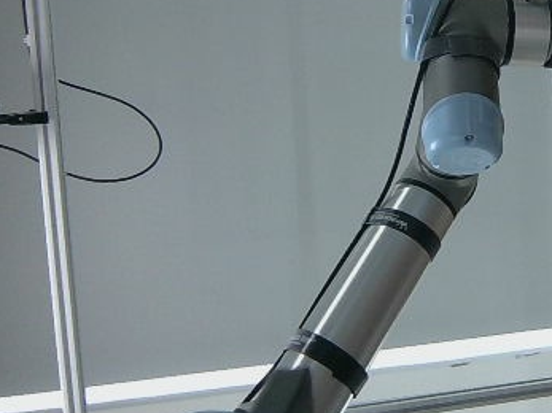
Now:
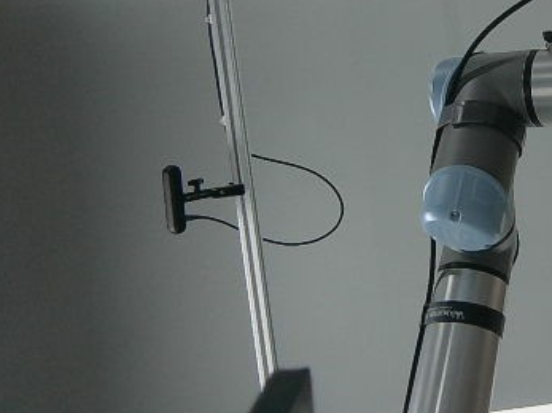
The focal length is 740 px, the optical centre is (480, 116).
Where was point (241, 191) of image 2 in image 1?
[43, 119]
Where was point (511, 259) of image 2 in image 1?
moved
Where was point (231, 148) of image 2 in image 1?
[35, 72]
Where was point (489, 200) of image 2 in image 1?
moved
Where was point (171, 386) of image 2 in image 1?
out of view
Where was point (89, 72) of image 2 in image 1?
out of view
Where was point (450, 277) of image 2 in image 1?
moved
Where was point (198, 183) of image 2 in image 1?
out of view
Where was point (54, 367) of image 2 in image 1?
out of view
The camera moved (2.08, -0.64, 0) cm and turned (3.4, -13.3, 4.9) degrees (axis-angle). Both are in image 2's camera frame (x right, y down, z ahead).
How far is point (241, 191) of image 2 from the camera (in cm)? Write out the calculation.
In image 1: (43, 119)
Lens distortion: small
Corrected for the turn = (43, 119) rotated by (-3.4, 13.3, -4.9) degrees = (252, 188)
Shift in x = 252 − 241 = 11 px
Pixels from centre = 252 − 480 = -228 px
Depth = (focal length × move right − pixels from centre × move ahead) ÷ shift = (740 × 2.08 − (-228) × 0) ÷ 11 = (1539.2 − 0) ÷ 11 = 1539.2 ÷ 11 = 139.9 cm
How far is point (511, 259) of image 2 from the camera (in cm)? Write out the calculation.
In image 1: it moved, so can't triangulate
Estimated depth ≈ 72.2 cm
